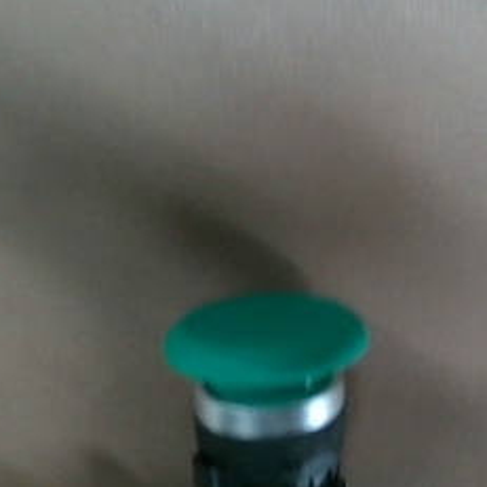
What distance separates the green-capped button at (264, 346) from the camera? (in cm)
Approximately 15.1 centimeters.
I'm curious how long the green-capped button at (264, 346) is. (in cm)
Approximately 3.7 centimeters.
